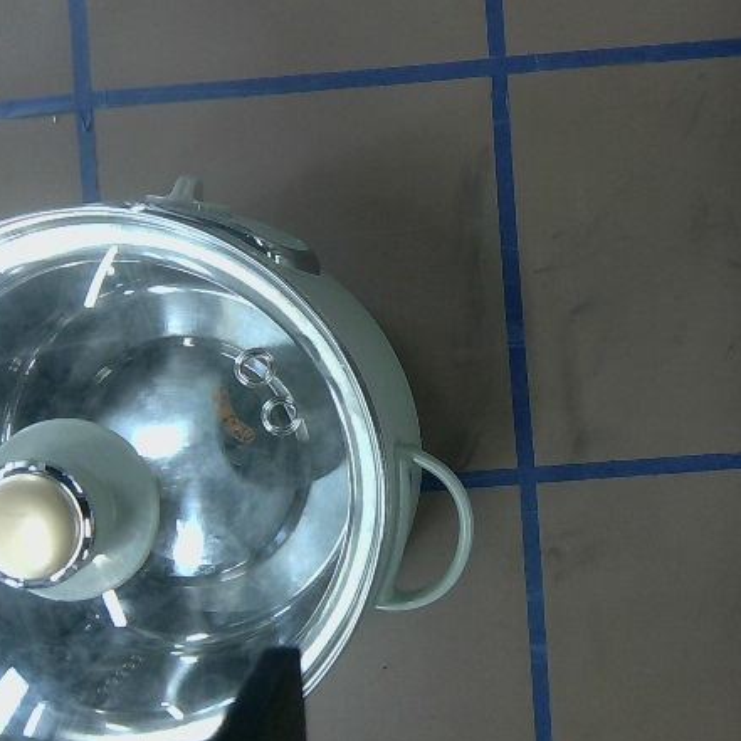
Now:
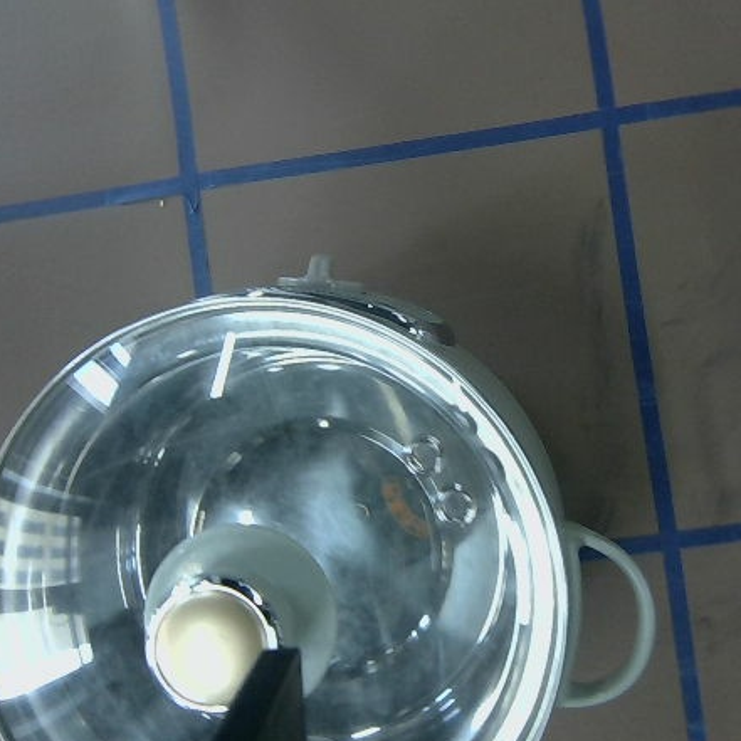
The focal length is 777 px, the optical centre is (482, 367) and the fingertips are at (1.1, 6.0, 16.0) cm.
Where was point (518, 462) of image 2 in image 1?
[352, 387]
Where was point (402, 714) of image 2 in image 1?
[235, 625]
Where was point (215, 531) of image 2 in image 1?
[48, 423]
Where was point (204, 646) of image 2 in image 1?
[22, 525]
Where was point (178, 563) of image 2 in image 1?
[10, 448]
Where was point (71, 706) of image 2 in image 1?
out of view
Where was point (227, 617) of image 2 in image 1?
[47, 502]
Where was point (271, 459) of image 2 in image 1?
[139, 375]
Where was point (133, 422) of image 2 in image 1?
[0, 324]
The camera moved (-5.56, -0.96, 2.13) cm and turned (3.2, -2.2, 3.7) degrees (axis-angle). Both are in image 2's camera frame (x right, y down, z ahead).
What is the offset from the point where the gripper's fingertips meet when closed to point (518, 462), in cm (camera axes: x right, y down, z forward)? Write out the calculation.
Same point in image 1: (352, 387)
Lens distortion: small
With the camera's turn undone = (352, 387) rotated by (-3.2, 2.2, -3.7) degrees = (385, 438)
Disparity in x = 385 - 518 = -133 px
Pixels from centre = 385 - 482 = -97 px
Depth = (focal length * move right - pixels from centre * move ahead) / disparity = (777 * (-5.56) - (-97) * 2.13) / (-133) = (-4320.12 - (-206.61)) / (-133) = -4113.51 / (-133) = 30.9 cm
Right of the camera = (x - centre x) * depth / focal length = (518 - 482) * 30.9 / 777 = 1.4 cm
Down from the camera = (y - centre y) * depth / focal length = (462 - 367) * 30.9 / 777 = 3.8 cm
From the fingertips = (right, down, depth) - fingertips = (1.4, 3.8, 30.9) - (1.1, 6.0, 16.0) = (0.3, -2.2, 14.9) cm
Would the fingertips close on that exact spot? no
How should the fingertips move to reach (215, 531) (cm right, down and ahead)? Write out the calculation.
Same point in image 1: (48, 423)
Lens distortion: small
With the camera's turn undone = (48, 423) rotated by (-3.2, 2.2, -3.7) degrees = (89, 492)
Disparity in x = 89 - 215 = -126 px
Pixels from centre = 89 - 482 = -393 px
Depth = (focal length * move right - pixels from centre * move ahead) / disparity = (777 * (-5.56) - (-393) * 2.13) / (-126) = (-4320.12 - (-837.09)) / (-126) = -3483.03 / (-126) = 27.6 cm
Right of the camera = (x - centre x) * depth / focal length = (215 - 482) * 27.6 / 777 = -9.5 cm
Down from the camera = (y - centre y) * depth / focal length = (531 - 367) * 27.6 / 777 = 5.8 cm
From the fingertips = (right, down, depth) - fingertips = (-9.5, 5.8, 27.6) - (1.1, 6.0, 16.0) = (-10.6, -0.2, 11.6) cm
Would the fingertips close on that exact spot? no
